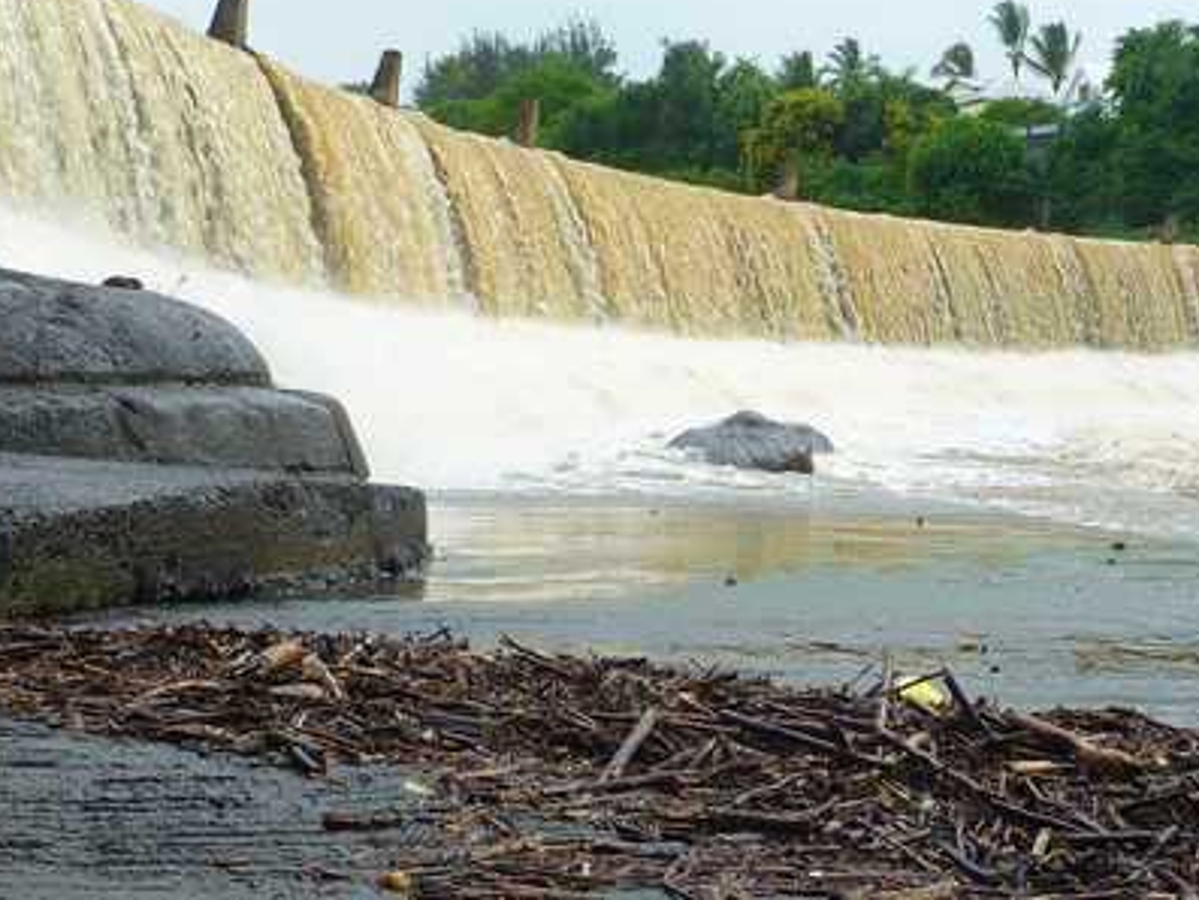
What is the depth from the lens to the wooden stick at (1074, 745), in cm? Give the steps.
Edge pixels: (1002, 714), (1157, 769)
Physical size across the view ≈ 23.9 cm
Size in pixels = √((1157 - 1002)² + (769 - 714)²) = 164 px
Focal length ≈ 2670 px
Distance = focal length · physical size / size in pixels = 2670 · 23.9 / 164 = 389.1 cm
